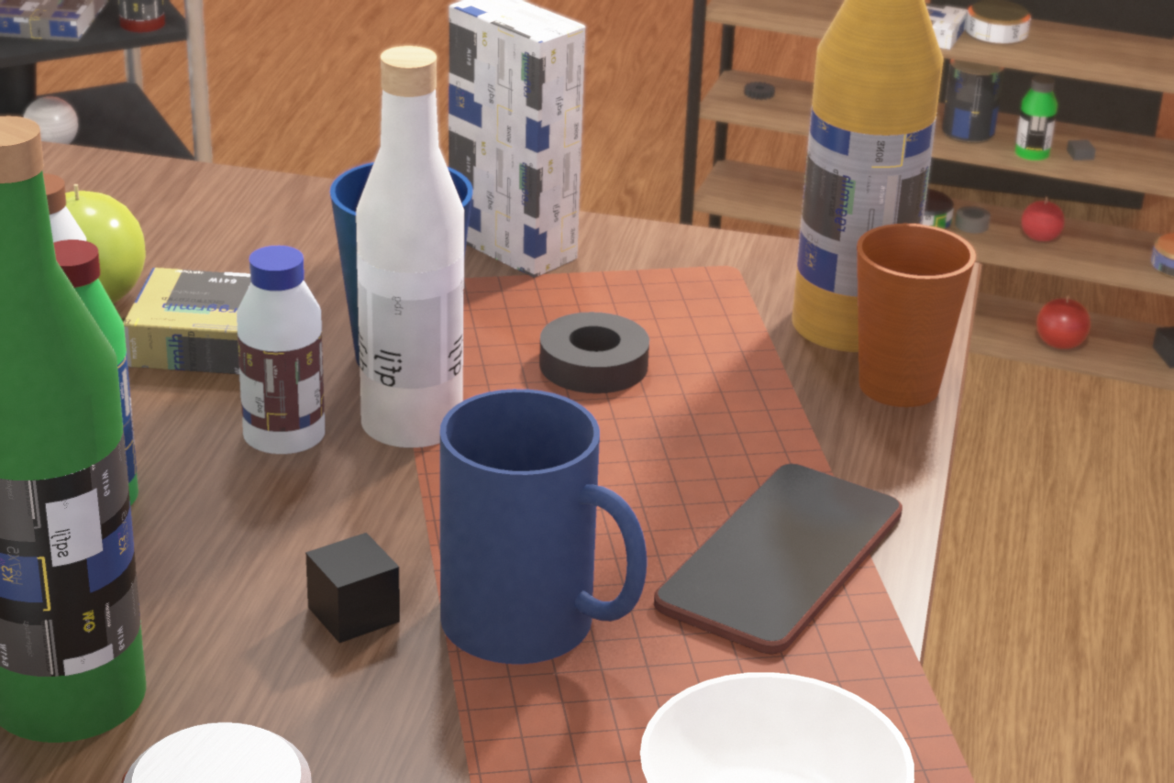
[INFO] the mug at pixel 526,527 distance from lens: 107 centimeters
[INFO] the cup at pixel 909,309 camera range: 129 centimeters
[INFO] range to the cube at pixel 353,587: 111 centimeters
